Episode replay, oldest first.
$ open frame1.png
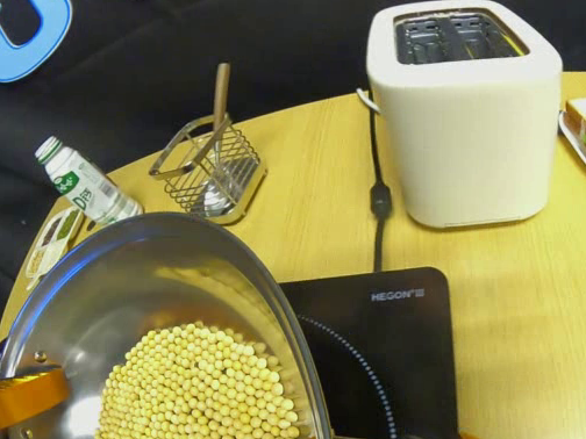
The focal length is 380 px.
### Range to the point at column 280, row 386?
17.2 cm.

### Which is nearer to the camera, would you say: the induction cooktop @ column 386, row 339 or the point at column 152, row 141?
The induction cooktop @ column 386, row 339.

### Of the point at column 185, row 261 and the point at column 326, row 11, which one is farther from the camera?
The point at column 326, row 11.

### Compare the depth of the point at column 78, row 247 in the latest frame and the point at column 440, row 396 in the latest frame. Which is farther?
The point at column 78, row 247 in the latest frame.

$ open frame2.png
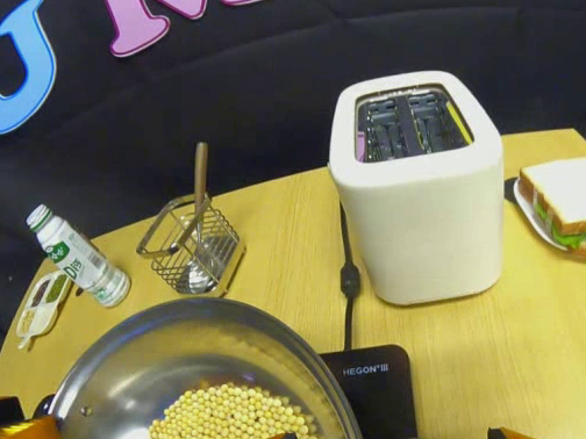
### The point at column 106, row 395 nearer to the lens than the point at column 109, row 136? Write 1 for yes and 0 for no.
1

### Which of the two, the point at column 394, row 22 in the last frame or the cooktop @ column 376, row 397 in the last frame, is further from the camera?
The point at column 394, row 22 in the last frame.

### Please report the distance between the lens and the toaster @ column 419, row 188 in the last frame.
22.3 cm.

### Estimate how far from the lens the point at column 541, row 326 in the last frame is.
23.7 cm.

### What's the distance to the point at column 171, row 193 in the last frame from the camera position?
79.5 cm.

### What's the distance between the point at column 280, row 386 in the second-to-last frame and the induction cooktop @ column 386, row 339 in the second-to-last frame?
7.2 cm.

